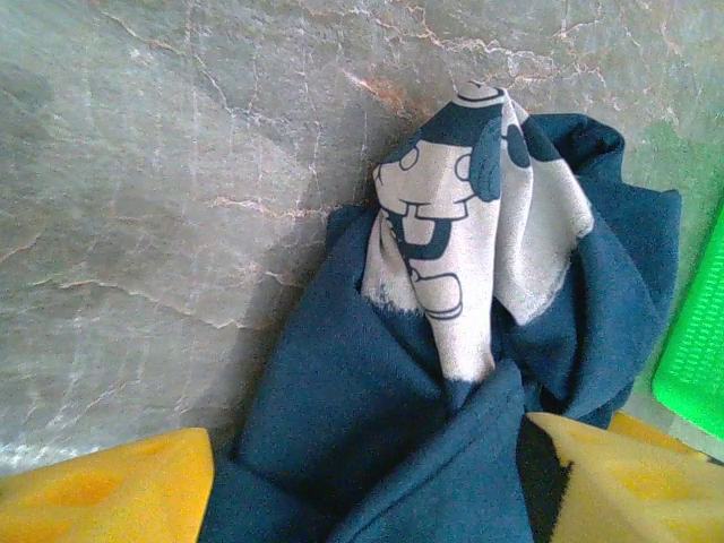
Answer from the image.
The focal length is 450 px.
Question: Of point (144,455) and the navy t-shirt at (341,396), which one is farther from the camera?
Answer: The navy t-shirt at (341,396).

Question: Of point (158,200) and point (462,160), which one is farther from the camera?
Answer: Point (462,160).

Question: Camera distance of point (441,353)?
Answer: About 6.0 in.

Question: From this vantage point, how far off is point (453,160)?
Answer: About 6.1 in.

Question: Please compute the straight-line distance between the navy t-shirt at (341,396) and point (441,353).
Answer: About 1.6 in.

